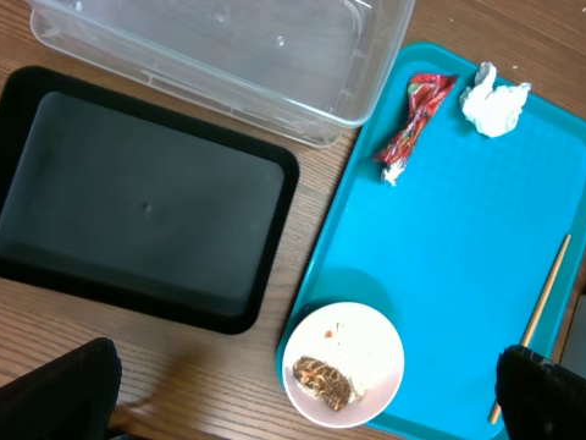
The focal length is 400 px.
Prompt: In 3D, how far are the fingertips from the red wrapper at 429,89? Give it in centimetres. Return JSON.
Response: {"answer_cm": 39.4}

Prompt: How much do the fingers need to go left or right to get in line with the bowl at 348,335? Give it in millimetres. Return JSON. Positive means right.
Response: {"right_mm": 40}

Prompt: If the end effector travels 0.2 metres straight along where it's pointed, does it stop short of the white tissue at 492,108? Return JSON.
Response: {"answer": true}

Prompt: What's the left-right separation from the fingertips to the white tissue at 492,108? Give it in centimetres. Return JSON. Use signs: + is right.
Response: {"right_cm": 19.8}

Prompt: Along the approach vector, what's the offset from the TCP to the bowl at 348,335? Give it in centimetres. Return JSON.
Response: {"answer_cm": 24.7}

